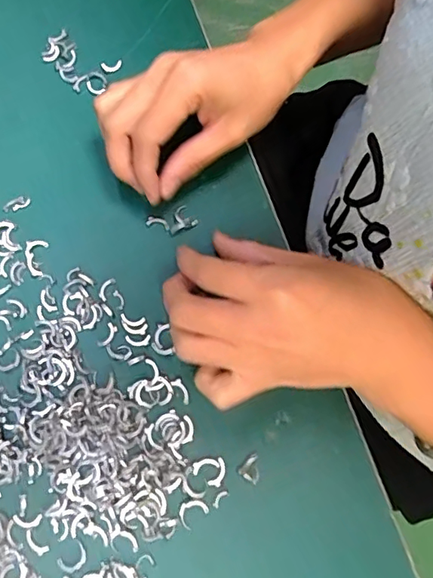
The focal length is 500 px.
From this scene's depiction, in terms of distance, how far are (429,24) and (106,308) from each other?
209mm

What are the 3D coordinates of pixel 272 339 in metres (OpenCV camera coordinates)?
(0.024, 0.022, 0.239)

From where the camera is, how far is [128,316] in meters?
0.29

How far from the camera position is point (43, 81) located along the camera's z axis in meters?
0.32

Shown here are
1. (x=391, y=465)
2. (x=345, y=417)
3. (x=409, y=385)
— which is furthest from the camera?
(x=391, y=465)

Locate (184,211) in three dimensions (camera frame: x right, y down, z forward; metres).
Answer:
(-0.021, -0.050, 0.310)

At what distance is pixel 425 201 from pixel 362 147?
4.8 cm

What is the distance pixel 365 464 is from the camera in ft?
0.93

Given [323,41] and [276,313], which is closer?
[276,313]

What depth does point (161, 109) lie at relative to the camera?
0.25 m

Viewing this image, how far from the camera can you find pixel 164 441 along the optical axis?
0.27 metres

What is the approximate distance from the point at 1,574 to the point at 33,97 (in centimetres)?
27.7

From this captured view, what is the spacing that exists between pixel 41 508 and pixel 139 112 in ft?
0.69

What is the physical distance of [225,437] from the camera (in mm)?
278

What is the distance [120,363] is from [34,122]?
171 mm

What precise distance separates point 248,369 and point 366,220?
9.7cm

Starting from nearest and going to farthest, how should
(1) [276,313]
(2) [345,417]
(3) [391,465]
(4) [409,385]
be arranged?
(1) [276,313]
(4) [409,385]
(2) [345,417]
(3) [391,465]

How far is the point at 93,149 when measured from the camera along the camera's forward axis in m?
0.31

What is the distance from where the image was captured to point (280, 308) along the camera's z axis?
23.1 cm

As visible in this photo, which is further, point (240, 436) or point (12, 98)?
point (12, 98)

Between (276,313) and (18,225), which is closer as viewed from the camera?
(276,313)

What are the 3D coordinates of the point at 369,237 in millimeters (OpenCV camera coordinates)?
(76, -28, 265)

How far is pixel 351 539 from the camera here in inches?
10.83
